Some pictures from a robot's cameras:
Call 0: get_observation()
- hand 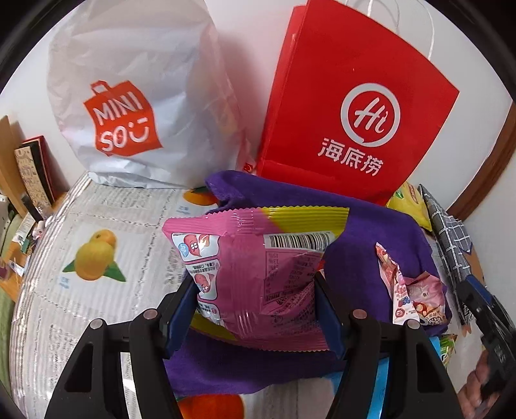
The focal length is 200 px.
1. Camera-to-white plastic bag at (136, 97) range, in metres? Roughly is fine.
Around 0.13 metres.
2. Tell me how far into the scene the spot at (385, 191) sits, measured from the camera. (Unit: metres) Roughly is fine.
I'd say 0.26 metres.
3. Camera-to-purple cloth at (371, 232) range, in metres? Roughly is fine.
It's roughly 0.26 metres from the lens.
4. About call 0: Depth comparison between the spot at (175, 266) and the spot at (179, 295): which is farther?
It's the spot at (175, 266).
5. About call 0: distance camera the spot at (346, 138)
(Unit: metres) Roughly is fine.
Close to 0.21 metres.
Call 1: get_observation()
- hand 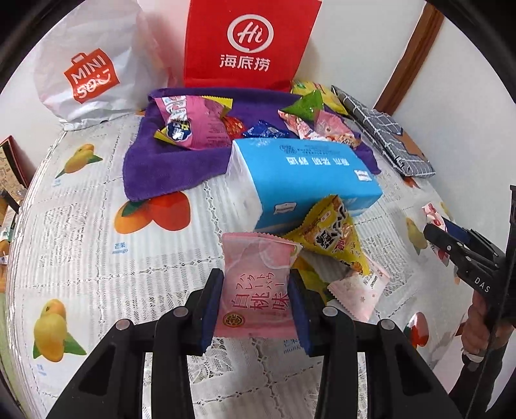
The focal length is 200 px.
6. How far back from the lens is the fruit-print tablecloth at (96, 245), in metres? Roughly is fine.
I'd estimate 0.15 metres.
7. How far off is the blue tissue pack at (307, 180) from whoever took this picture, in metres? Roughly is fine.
About 0.16 metres from the camera.
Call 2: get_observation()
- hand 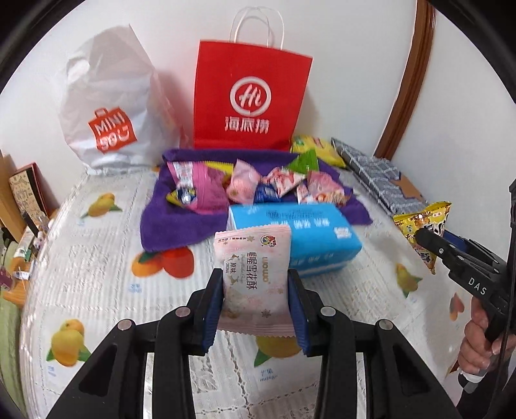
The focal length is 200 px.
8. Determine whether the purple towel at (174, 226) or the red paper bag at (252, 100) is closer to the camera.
That's the purple towel.
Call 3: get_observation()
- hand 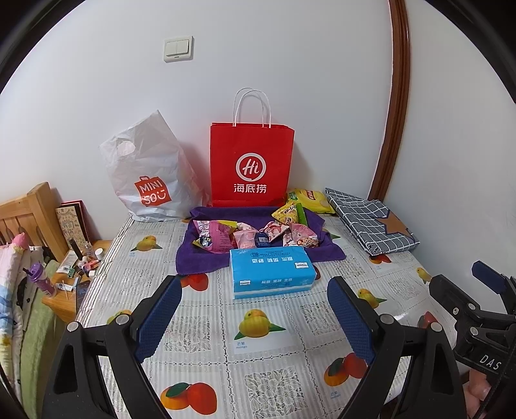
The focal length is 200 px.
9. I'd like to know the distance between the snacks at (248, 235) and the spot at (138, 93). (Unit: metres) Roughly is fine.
Roughly 0.55 metres.
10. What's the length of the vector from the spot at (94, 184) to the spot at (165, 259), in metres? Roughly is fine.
Roughly 0.49 metres in a straight line.
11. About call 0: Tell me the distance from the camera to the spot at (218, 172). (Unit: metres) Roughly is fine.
The depth is 0.22 metres.
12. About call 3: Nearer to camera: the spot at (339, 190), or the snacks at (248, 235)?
The snacks at (248, 235) are closest.
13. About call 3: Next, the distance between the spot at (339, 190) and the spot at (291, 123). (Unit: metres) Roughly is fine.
Roughly 0.35 metres in a straight line.
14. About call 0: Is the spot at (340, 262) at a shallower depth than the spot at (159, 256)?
No
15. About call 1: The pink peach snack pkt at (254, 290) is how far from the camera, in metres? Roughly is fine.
The pink peach snack pkt at (254, 290) sits about 0.10 metres away.
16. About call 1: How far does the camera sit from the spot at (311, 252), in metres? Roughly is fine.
Around 0.19 metres.
